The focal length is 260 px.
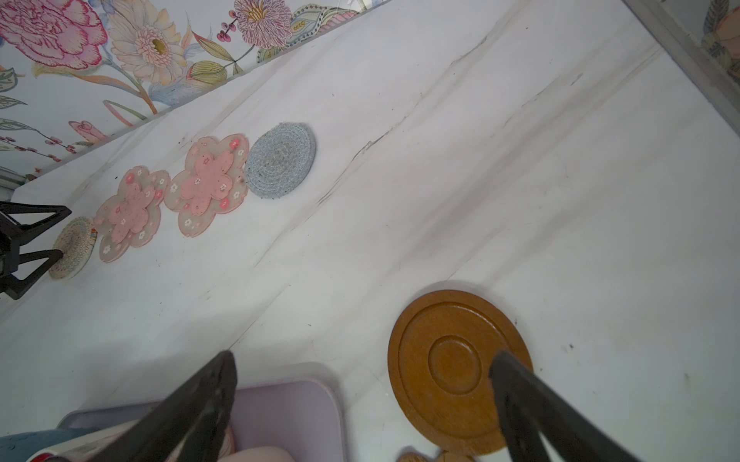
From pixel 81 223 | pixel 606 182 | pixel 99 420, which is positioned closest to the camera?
pixel 606 182

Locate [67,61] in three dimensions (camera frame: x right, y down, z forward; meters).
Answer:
(-0.485, -0.244, 0.427)

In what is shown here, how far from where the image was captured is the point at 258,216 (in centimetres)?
33.2

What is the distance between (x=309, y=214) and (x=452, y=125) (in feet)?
0.61

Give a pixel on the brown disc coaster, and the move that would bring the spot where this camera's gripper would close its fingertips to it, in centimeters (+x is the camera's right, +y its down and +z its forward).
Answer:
[454, 362], offset (7.8, 6.0, 11.7)

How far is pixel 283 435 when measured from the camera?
0.24 metres

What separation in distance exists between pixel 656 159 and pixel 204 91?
64.7 centimetres

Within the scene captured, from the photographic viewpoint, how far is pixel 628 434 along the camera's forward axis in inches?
6.76

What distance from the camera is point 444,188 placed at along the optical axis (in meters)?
0.27

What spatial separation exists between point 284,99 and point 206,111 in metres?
0.16

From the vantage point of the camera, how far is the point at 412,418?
203 mm

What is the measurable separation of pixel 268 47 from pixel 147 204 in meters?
0.32

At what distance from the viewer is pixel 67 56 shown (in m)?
0.42

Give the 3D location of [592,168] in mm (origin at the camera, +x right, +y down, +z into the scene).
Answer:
(204, -41, 227)

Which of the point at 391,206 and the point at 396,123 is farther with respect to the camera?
the point at 396,123

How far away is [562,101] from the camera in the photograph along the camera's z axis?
254mm

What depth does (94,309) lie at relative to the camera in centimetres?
37.7

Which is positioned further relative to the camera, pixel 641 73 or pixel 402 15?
pixel 402 15
